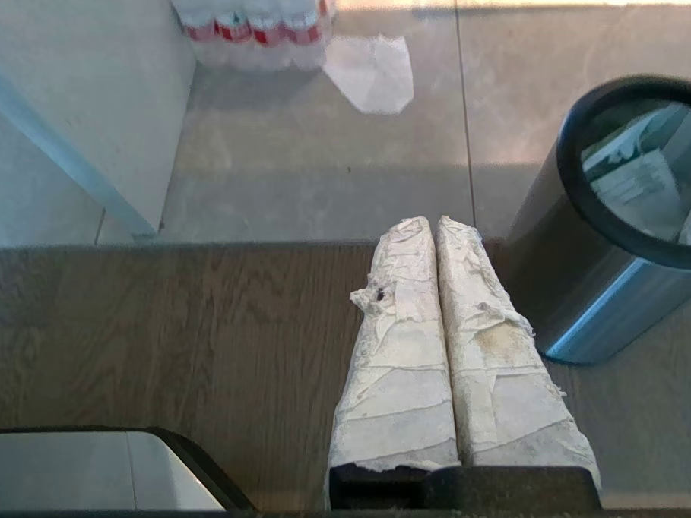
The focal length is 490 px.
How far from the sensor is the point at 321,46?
0.938m

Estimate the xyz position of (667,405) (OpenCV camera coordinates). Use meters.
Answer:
(0.451, 0.207, 0.644)

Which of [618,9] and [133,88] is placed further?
[618,9]

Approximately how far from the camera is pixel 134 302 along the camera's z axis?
80.6 cm

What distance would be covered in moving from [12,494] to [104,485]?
0.260 feet

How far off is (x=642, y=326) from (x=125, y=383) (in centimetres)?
71.0

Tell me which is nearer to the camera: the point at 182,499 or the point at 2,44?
the point at 182,499

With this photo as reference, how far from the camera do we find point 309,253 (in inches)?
31.71

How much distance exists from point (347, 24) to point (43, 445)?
0.909 m

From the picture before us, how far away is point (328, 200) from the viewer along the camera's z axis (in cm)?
84.5

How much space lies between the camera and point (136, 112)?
2.598 ft

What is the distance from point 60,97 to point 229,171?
0.305 metres

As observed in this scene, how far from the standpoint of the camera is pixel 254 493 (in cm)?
67.1

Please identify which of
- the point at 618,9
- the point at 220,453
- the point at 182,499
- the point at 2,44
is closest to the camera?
the point at 182,499

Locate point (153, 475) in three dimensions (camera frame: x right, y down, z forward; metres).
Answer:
(-0.167, 0.190, 0.442)

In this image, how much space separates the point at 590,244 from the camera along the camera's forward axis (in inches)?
17.30

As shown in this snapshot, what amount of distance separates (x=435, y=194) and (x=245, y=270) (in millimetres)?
339

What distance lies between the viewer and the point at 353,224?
2.685 feet

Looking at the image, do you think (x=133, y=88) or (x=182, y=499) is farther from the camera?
(x=133, y=88)

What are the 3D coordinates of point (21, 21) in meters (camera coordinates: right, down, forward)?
(-0.352, -0.260, 0.568)

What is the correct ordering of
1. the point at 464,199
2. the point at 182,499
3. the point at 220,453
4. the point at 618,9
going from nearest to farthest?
the point at 182,499 → the point at 220,453 → the point at 464,199 → the point at 618,9

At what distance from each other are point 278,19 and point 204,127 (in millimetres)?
237

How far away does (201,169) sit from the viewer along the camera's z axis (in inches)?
35.45
